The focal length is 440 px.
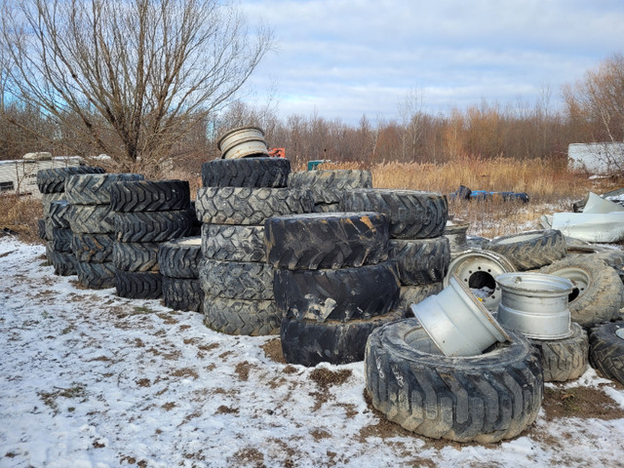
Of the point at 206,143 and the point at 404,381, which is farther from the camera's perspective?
the point at 206,143

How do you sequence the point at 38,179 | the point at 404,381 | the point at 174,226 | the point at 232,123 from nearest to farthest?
the point at 404,381
the point at 174,226
the point at 38,179
the point at 232,123

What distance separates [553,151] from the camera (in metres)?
29.4

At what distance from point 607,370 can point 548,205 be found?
10706 mm

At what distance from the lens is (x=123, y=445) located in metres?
2.51

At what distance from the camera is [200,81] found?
12312 millimetres

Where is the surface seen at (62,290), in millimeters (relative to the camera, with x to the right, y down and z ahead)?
(-3475, 782, 6191)

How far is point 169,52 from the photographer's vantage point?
38.8ft

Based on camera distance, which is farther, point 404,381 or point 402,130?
point 402,130

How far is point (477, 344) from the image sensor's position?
2.79 meters

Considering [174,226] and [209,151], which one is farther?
[209,151]

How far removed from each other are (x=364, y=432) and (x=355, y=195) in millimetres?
2224

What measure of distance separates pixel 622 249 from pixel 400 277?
573 cm

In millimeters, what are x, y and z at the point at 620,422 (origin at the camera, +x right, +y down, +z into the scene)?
(1864, 1140, 2682)

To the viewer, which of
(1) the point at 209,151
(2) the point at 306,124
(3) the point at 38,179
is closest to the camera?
(3) the point at 38,179

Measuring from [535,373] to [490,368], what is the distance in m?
0.31

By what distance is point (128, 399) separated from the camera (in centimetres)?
307

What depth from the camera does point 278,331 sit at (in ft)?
14.1

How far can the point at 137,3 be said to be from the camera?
37.5 ft

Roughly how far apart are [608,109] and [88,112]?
21241 millimetres

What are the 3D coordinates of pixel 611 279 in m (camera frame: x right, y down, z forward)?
(2.74, 0.41, 4.06)

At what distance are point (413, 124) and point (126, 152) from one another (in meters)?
21.8

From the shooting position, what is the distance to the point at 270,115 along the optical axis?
2052 centimetres
